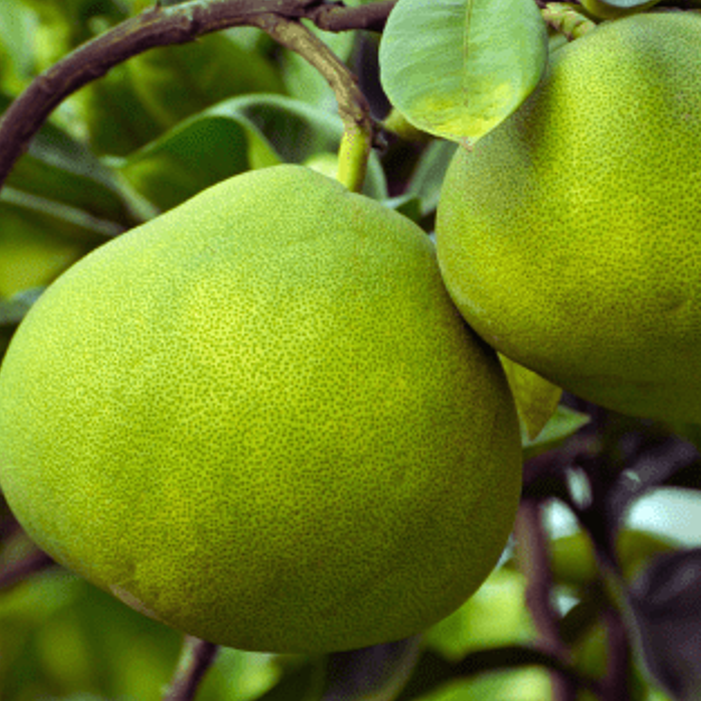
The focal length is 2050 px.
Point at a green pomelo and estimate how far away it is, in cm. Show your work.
Position in the image: (260, 422)
Opposite edges: (14, 346), (516, 498)
Size in pixels = sqrt((516 - 14)^2 + (498 - 346)^2) = 525 px
Physical size ≈ 13.2 cm
Distance from the camera = focal length * physical size / size in pixels = 2050 * 13.2 / 525 = 51.5 cm
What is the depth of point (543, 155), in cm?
50.2
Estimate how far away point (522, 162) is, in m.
0.507
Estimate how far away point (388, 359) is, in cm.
51.2
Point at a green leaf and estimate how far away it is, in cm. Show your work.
Position in the image: (236, 146)
Opposite edges: (122, 166), (341, 128)
Size in pixels = sqrt((341 - 122)^2 + (166 - 128)^2) = 222 px
Physical size ≈ 8.0 cm
Distance from the camera = focal length * physical size / size in pixels = 2050 * 8.0 / 222 = 73.9 cm
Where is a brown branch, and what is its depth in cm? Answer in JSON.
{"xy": [162, 34], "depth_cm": 54.8}
